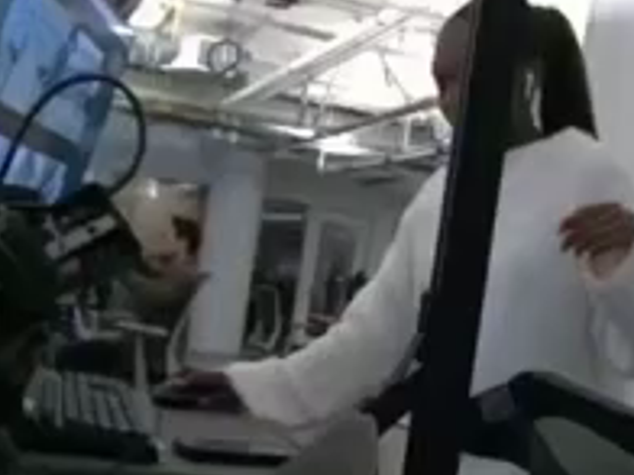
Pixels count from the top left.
Of the spot at pixel (43, 460) and the spot at pixel (279, 276), the camera is closer to the spot at pixel (43, 460).
Relative to the camera, the spot at pixel (215, 169) sits at a depth of 5.27 meters.
The extra depth of the spot at pixel (240, 121) over the spot at pixel (438, 411) is 4.56 meters.
Measured in 3D, the distance from the spot at pixel (43, 460) to the spot at pixel (240, 121) is 4.63 meters.
The estimated depth of the spot at pixel (240, 24) from the camera is 5.42 meters.
